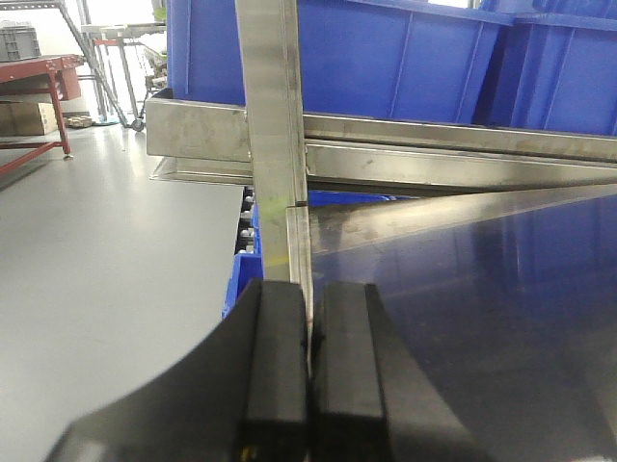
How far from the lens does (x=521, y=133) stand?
606 mm

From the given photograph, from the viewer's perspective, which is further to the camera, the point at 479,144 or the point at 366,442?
the point at 479,144

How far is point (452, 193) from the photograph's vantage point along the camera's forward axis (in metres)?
0.595

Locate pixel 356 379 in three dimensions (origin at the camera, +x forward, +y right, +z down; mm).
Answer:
(79, 10, 28)

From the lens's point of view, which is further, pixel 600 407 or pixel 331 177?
pixel 331 177

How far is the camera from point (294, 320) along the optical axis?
0.099 m

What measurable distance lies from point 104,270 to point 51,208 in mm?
903

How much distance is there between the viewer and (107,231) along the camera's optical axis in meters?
2.236

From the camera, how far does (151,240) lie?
2.136m

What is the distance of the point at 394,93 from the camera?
2.145 ft

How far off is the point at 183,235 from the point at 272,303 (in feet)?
6.975

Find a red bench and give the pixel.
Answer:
(34, 72)

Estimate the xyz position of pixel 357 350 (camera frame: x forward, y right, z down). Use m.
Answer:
(0.088, 0.011, 0.026)

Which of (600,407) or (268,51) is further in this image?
(268,51)

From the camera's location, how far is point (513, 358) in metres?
0.295

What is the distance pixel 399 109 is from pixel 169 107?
314 millimetres

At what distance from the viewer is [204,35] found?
595 millimetres

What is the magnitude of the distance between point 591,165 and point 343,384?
64.6 centimetres
